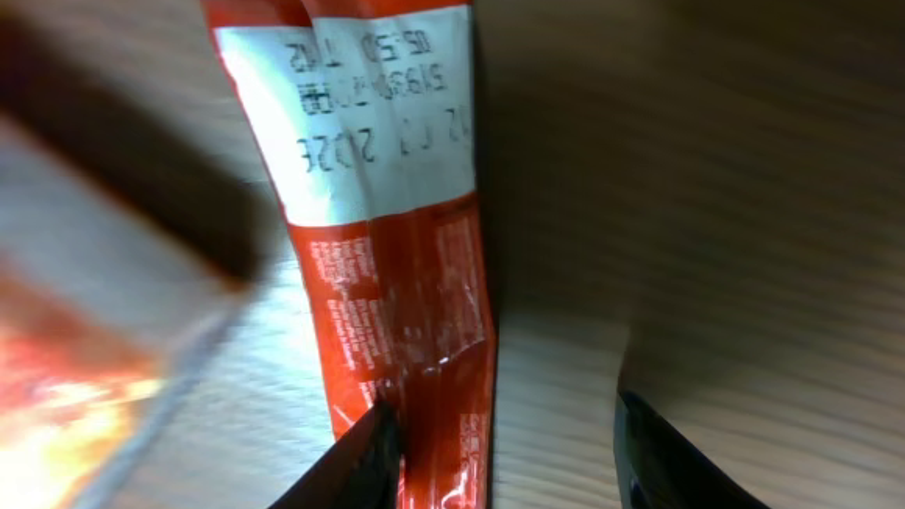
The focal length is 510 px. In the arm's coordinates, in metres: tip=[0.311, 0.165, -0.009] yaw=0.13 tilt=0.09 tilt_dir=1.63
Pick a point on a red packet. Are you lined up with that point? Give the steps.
Red packet: at (345, 47)
Going straight down, the gripper lands at: (493, 441)
Error right in the picture: about -0.020 m
Error up in the picture: about 0.068 m
Picture right, in the arm's axes = (cos(yaw), sin(yaw)) = (cos(0.13), sin(0.13)) = (0.992, 0.130)
Picture up, in the arm's axes = (-sin(yaw), cos(yaw)) = (-0.130, 0.992)
Move = error right * picture right + error up * picture up = -0.020 * (0.992, 0.130) + 0.068 * (-0.130, 0.992) = (-0.029, 0.065) m
New position = tip + move = (0.311, 0.165) + (-0.029, 0.065) = (0.282, 0.230) m
Length of the move = sqrt((-0.029)^2 + 0.065^2) = 0.071 m
Lined up (within 0.02 m)? 0.071 >= 0.02, so no
